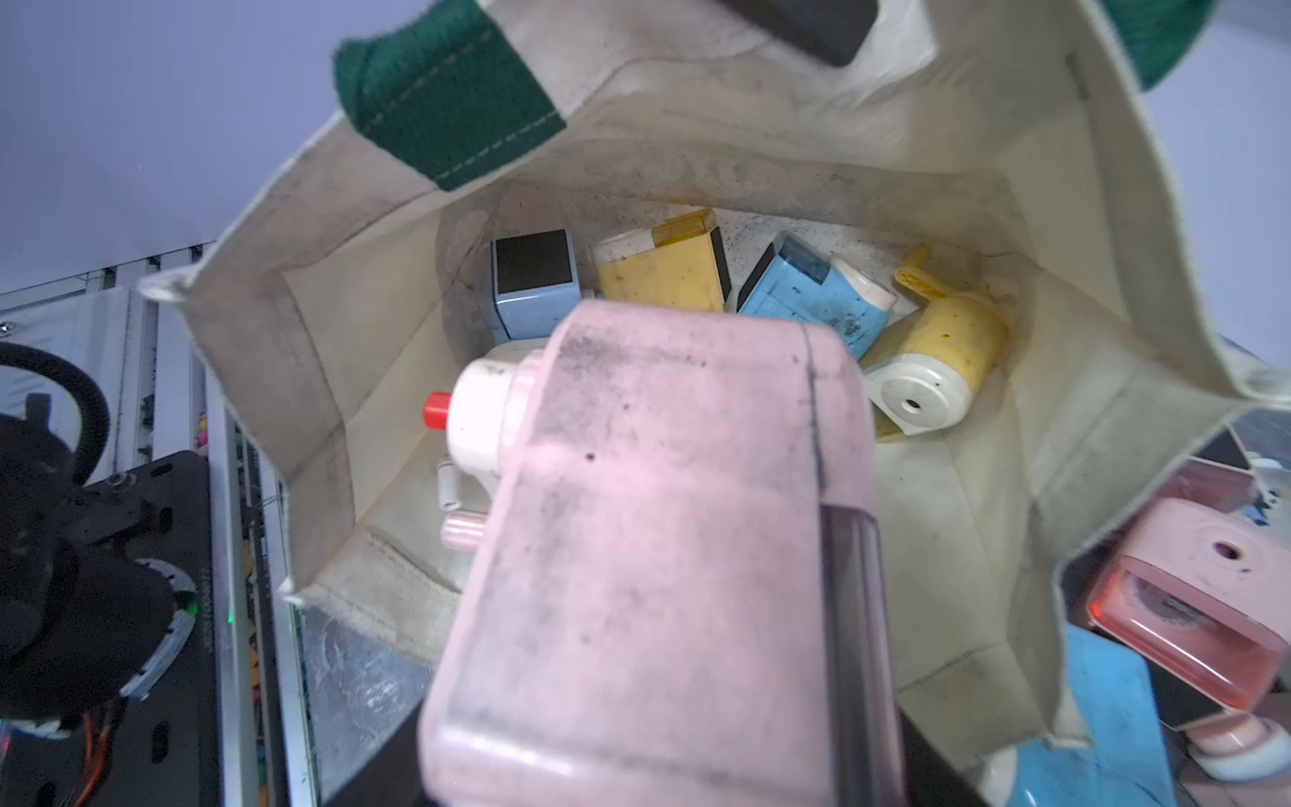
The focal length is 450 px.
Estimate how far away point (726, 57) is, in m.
0.110
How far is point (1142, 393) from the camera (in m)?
0.109
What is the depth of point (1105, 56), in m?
0.082
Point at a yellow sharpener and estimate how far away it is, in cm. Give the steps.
Location: (661, 264)
Opposite edges: (602, 291), (724, 256)
Size in the image = sqrt((724 - 602)^2 + (291 - 256)^2) = 127 px
Physical size: about 8.0 cm
Depth = focal length * physical size / size in the image = 450 * 8.0 / 127 = 28.3 cm
